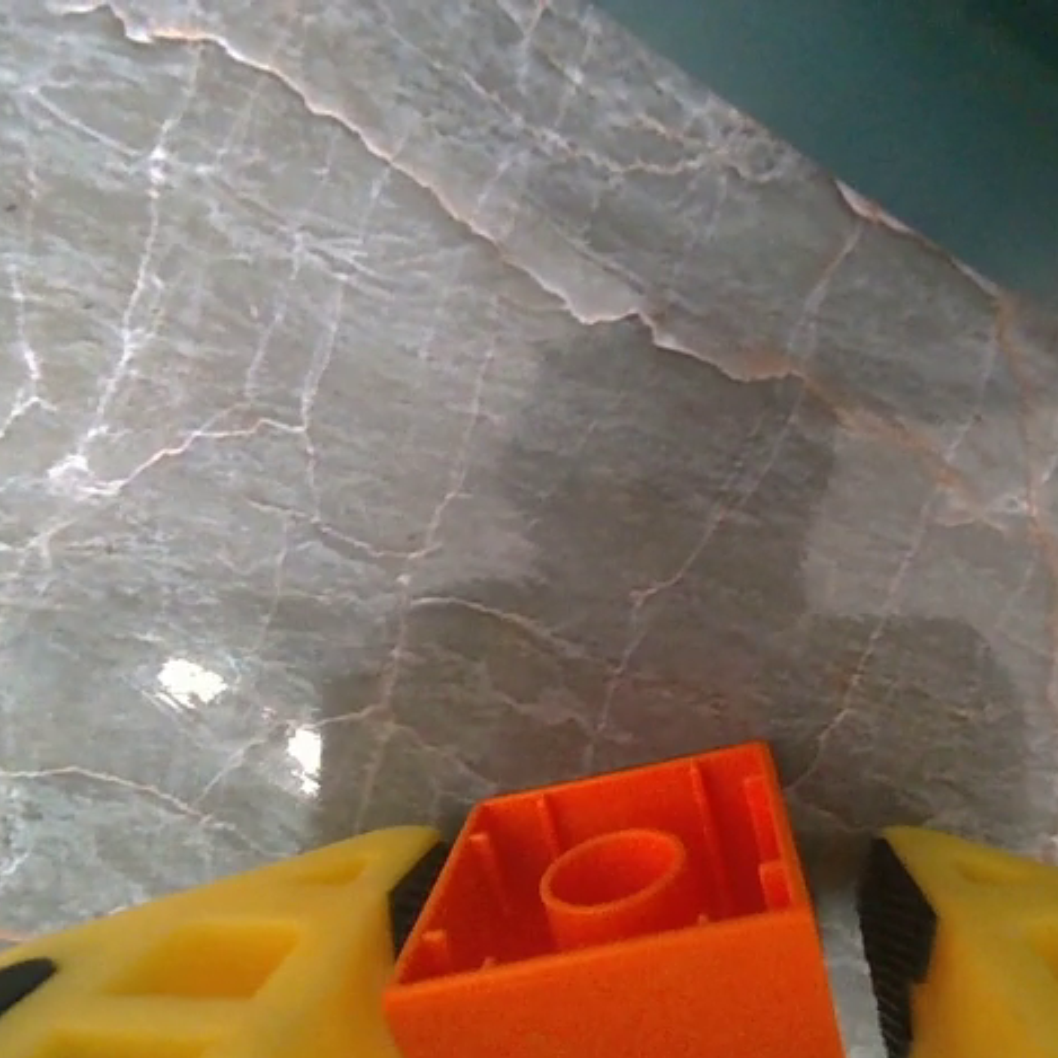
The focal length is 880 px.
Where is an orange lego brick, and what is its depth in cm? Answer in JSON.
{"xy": [585, 874], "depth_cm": 7.9}
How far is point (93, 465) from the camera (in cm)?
8.9
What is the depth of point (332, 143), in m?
0.08
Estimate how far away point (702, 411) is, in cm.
8.6
